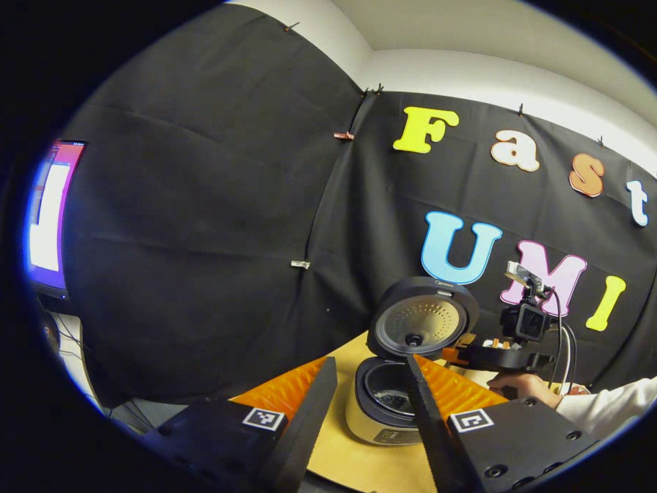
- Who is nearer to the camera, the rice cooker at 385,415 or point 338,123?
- The rice cooker at 385,415.
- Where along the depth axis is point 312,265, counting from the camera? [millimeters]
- 1140 mm.
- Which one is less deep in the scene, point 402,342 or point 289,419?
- Point 289,419.
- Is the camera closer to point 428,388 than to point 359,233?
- Yep.
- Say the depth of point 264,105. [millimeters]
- 735 mm.
